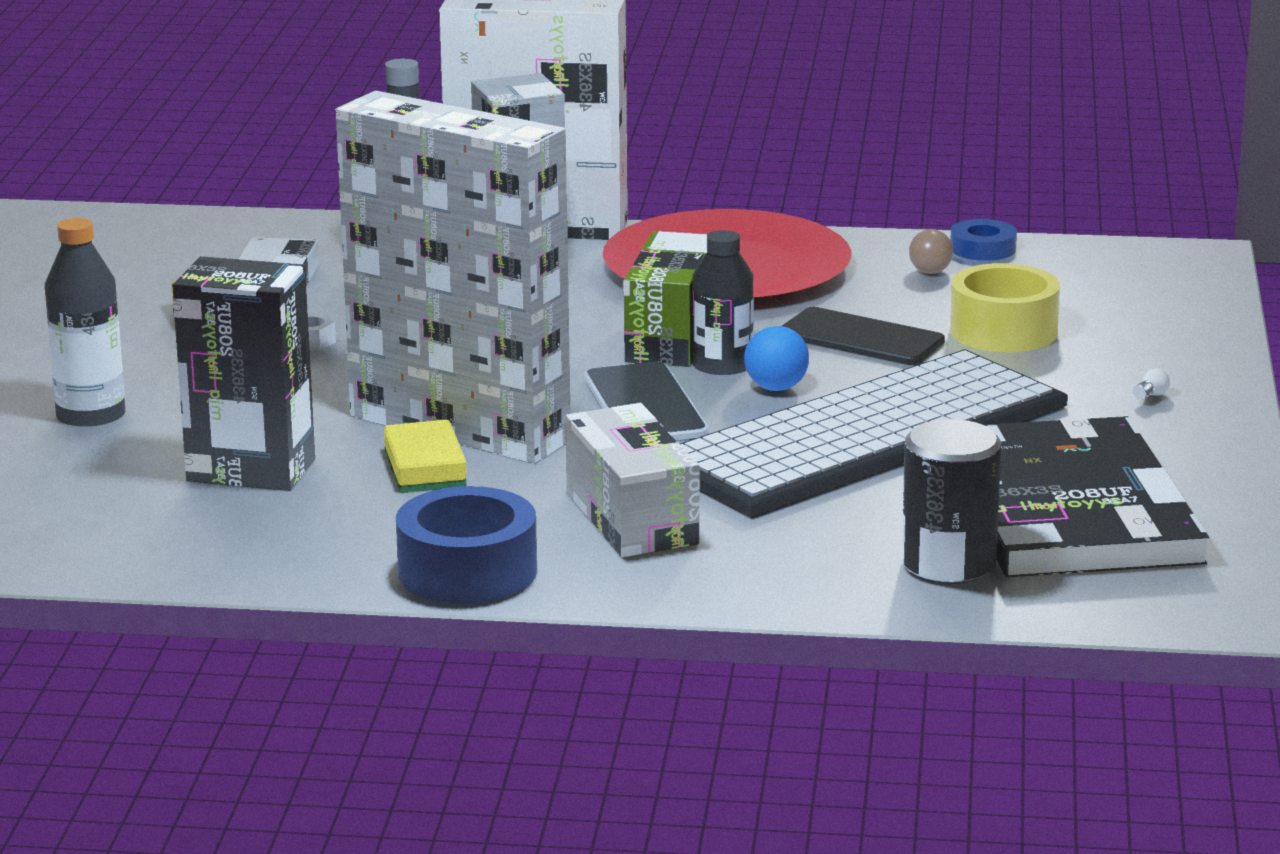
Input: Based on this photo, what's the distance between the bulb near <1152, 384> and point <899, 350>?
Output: 0.8 ft
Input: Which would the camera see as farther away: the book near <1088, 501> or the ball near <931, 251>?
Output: the ball
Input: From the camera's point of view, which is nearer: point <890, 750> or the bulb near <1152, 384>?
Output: the bulb near <1152, 384>
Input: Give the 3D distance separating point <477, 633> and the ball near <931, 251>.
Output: 2.6 ft
